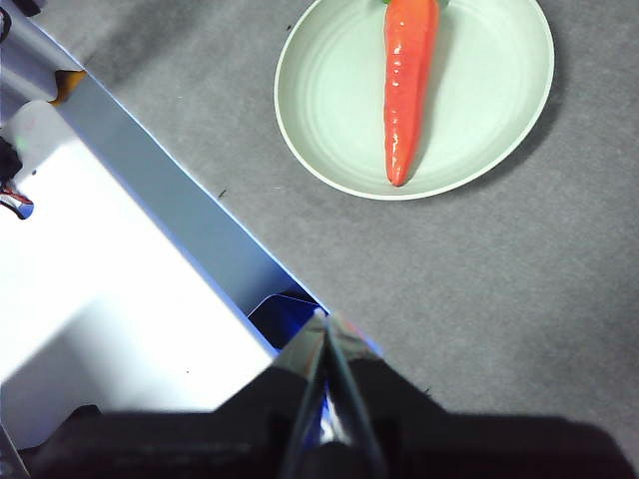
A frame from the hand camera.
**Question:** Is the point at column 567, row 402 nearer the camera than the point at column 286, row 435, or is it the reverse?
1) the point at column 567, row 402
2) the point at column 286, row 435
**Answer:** 2) the point at column 286, row 435

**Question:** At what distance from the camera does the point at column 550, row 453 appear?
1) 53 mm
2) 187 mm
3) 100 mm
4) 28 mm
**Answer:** 1) 53 mm

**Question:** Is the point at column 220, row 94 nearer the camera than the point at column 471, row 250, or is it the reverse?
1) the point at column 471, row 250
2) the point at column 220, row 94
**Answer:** 1) the point at column 471, row 250

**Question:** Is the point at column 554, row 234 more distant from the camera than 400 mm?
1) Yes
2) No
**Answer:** 2) No

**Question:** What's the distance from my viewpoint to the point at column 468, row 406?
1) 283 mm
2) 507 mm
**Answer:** 1) 283 mm

